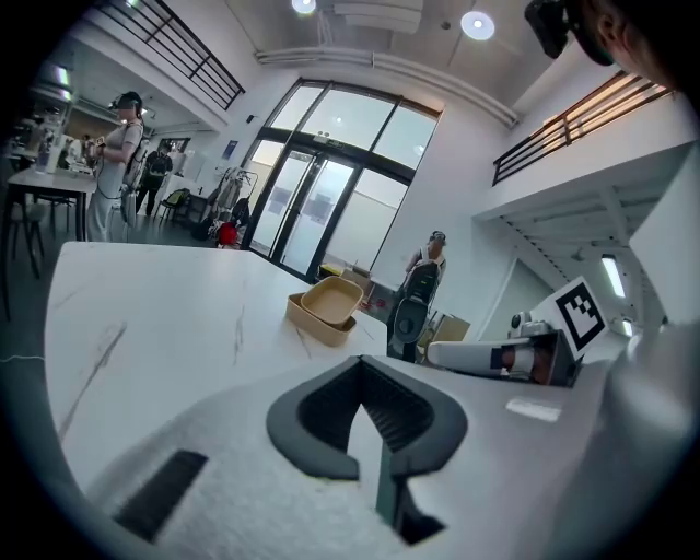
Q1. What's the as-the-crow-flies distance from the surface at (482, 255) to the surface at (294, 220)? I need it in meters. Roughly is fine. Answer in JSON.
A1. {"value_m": 3.5}

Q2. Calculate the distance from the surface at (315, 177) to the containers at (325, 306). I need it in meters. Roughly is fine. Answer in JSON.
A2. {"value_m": 3.2}

